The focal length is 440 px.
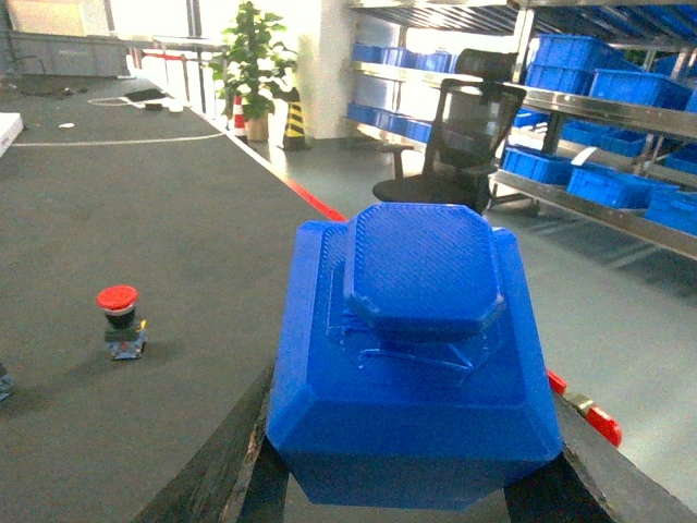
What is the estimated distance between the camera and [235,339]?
535mm

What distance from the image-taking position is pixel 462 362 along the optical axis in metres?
0.065

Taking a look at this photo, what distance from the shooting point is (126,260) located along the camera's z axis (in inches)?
27.43

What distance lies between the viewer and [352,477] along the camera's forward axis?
3.00 inches

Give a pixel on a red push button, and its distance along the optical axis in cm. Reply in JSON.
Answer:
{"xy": [120, 315], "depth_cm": 45.9}

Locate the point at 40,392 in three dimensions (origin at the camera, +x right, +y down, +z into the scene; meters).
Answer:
(-0.316, 0.121, 0.435)

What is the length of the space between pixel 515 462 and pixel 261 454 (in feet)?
0.128

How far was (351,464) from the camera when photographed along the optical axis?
0.235ft

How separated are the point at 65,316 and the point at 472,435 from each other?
24.29 inches

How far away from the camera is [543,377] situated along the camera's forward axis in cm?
6.8

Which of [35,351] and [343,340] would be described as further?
[35,351]

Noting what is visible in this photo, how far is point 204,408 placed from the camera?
0.435 meters

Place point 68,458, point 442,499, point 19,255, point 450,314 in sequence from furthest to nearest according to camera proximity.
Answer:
point 19,255
point 68,458
point 442,499
point 450,314

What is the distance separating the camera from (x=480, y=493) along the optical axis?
80 mm

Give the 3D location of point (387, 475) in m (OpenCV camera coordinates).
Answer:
(0.005, 0.035, 0.074)

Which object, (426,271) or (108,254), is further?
(108,254)

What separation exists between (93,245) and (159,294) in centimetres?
21.8

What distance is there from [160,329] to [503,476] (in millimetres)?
539
